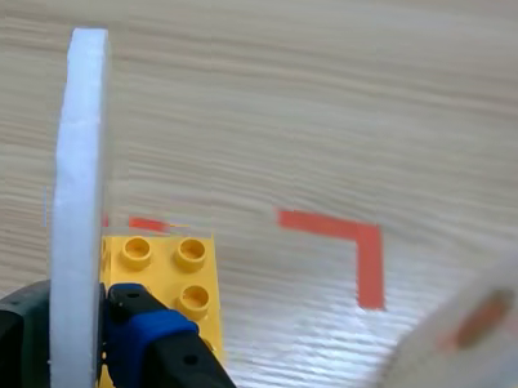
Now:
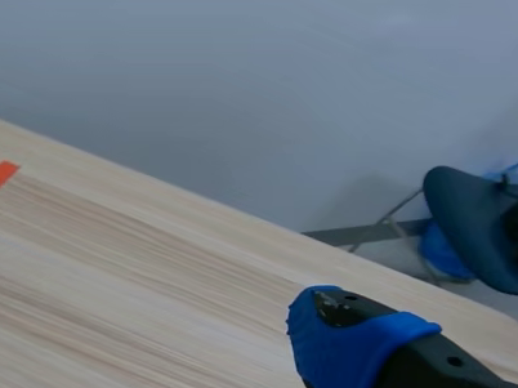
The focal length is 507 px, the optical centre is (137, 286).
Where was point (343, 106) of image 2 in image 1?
out of view
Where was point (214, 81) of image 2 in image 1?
out of view
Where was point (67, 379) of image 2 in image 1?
[58, 82]
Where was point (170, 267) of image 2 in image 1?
out of view
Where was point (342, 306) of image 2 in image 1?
on the gripper
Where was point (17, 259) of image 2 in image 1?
out of view
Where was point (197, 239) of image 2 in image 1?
out of view
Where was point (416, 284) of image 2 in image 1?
out of view
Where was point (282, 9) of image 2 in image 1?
out of view
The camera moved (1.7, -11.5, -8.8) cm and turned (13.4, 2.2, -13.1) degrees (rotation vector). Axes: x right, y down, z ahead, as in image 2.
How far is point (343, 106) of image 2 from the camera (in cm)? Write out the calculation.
Match in image 1: out of view, so can't triangulate
Depth ≈ 120.7 cm
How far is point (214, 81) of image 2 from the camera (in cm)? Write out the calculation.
Match in image 1: out of view, so can't triangulate
Depth ≈ 106.6 cm
